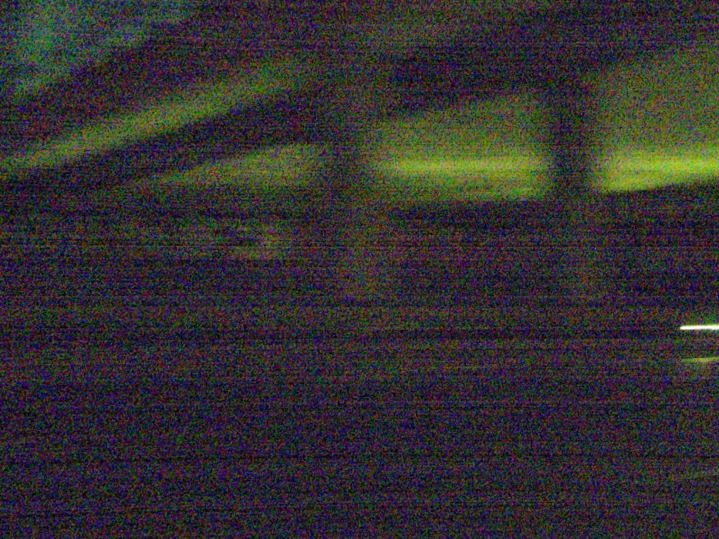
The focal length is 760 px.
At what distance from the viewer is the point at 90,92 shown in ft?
57.0

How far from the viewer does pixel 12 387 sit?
957 cm

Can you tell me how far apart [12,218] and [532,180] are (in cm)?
2051

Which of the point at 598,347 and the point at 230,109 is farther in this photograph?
the point at 230,109

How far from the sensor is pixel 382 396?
10021mm

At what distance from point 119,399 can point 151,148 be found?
45.5 feet

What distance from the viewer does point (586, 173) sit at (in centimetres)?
1193

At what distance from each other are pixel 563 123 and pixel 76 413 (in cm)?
804

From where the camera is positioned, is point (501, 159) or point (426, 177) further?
point (426, 177)

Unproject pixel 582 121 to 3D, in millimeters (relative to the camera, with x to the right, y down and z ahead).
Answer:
(3621, -2330, 11983)

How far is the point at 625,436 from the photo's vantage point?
7.25 meters

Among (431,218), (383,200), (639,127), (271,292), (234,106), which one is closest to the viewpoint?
(383,200)

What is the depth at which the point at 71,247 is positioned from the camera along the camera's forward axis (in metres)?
33.5

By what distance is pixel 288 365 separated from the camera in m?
8.94

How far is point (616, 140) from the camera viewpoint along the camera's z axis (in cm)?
1769

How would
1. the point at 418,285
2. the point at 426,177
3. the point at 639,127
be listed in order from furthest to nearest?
the point at 418,285 → the point at 426,177 → the point at 639,127

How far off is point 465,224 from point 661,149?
2148cm

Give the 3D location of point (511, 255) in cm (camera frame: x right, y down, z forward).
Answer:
(816, -72, 3998)

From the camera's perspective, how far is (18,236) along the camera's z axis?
33.0 metres

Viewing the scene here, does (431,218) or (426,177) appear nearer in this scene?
(426,177)

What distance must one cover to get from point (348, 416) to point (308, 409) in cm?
52

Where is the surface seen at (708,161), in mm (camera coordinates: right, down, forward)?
(10272, -3125, 21085)

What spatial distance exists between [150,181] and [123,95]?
31.8ft
